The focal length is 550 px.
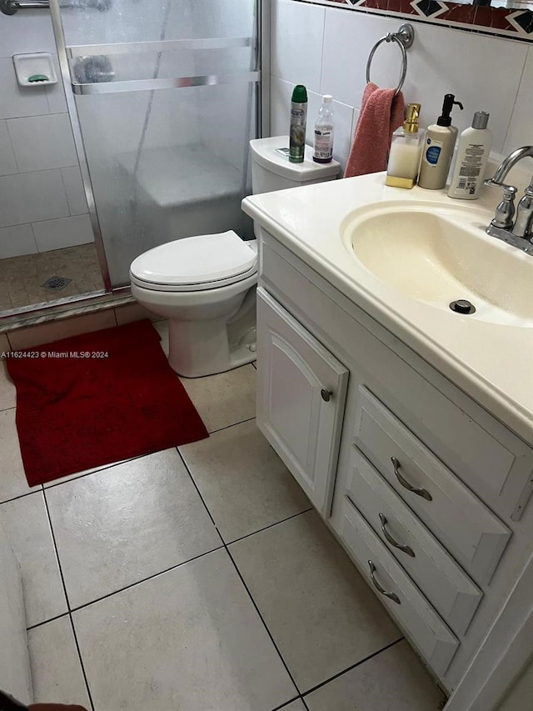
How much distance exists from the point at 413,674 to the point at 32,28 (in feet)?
8.61

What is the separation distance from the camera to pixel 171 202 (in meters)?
2.16

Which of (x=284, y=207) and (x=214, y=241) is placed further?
(x=214, y=241)

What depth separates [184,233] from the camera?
2271mm

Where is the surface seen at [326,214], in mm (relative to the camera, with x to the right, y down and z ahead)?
(125, -295, 1148)

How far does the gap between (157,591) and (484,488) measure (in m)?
0.92

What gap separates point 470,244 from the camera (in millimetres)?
1120

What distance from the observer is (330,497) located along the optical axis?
130 centimetres

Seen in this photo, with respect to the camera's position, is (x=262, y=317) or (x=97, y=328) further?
(x=97, y=328)

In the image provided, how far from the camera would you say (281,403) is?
1410mm

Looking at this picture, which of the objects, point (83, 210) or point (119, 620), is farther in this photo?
point (83, 210)

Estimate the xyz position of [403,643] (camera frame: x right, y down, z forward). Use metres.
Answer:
(0.32, 0.67, 1.28)

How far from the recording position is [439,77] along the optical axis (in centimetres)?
128

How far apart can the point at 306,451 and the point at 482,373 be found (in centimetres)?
67

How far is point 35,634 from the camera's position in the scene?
128 centimetres

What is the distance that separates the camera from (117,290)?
2283 millimetres

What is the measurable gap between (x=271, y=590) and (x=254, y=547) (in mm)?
130

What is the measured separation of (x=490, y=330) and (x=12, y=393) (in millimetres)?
1729

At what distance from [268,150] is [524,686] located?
1650 millimetres

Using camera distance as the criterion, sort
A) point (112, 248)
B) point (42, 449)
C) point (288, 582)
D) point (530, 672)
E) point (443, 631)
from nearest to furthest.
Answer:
point (530, 672), point (443, 631), point (288, 582), point (42, 449), point (112, 248)

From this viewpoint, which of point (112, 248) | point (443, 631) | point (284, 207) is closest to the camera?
point (443, 631)

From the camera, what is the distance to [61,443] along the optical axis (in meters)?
1.77

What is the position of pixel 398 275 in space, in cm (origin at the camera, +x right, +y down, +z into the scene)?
(28, -17, 116)
